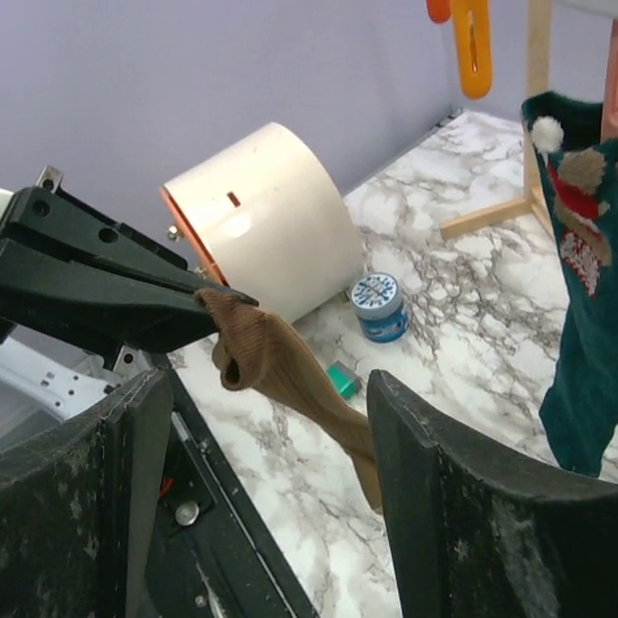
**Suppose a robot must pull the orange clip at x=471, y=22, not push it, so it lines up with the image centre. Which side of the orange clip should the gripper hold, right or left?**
left

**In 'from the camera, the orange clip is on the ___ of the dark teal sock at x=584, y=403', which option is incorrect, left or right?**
right

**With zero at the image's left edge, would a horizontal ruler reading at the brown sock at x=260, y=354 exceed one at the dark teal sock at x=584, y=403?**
no

